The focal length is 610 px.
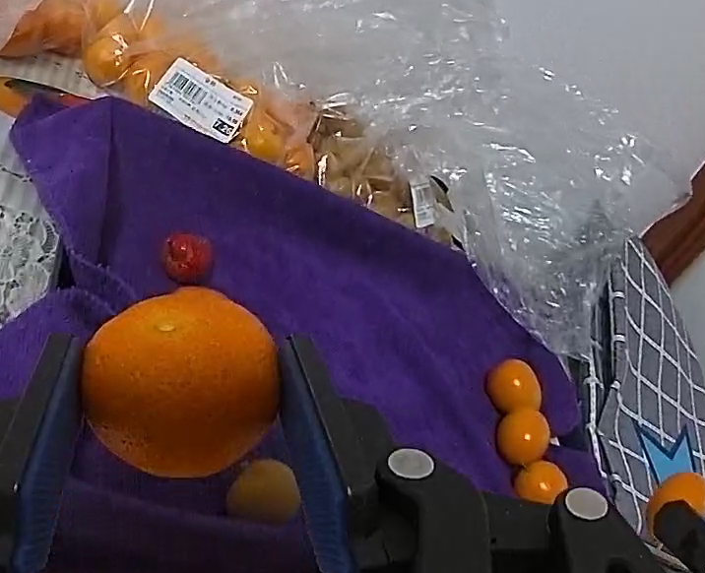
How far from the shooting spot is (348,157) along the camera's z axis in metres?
0.415

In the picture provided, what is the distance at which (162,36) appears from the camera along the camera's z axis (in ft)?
1.132

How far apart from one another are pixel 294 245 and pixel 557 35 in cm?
35.9

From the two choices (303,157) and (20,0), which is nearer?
(20,0)

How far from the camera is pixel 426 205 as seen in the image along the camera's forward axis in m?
0.422

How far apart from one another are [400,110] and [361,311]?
16.1 cm

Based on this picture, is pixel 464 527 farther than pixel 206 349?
No

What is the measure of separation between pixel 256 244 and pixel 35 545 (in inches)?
10.47

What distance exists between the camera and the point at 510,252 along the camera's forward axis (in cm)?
44.4

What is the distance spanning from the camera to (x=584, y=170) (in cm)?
38.4

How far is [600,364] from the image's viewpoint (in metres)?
0.477

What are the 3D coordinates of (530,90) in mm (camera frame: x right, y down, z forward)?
(133, -132, 407)

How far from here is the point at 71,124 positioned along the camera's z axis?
251 mm

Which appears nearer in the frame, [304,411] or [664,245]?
[304,411]

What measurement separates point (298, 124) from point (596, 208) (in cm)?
23.2

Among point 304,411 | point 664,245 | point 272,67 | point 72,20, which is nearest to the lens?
point 304,411

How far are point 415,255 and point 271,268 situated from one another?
0.106m

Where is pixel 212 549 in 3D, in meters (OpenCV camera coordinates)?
(-0.039, 0.083, 0.174)

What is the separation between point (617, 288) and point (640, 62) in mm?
251

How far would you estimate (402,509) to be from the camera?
0.269ft

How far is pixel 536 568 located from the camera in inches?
3.11

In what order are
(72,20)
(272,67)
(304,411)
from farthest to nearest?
(272,67)
(72,20)
(304,411)

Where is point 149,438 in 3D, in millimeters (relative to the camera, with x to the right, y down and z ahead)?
(-36, 29, 104)
